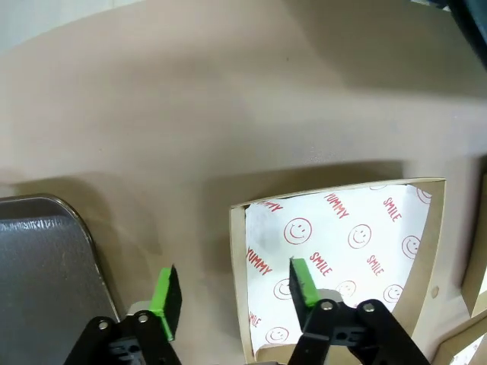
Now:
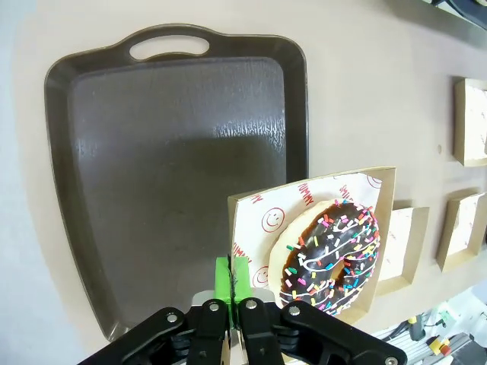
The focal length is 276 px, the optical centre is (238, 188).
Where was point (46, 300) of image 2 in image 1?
out of view
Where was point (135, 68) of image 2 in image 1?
out of view
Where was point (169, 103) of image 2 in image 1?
out of view
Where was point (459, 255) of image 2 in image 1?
out of view
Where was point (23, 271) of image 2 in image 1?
out of view
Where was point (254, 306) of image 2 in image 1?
on the gripper
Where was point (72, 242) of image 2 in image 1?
out of view
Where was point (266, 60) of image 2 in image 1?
[61, 218]
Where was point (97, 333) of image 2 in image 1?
out of view
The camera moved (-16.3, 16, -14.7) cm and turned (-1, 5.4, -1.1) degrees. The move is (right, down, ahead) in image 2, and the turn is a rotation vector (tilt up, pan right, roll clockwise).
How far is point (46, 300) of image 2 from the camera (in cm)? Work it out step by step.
Same point in image 1: out of view, so can't triangulate
Estimated depth ≈ 32.4 cm
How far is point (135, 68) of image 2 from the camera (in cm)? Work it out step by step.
Same point in image 1: out of view, so can't triangulate
Estimated depth ≈ 27.2 cm
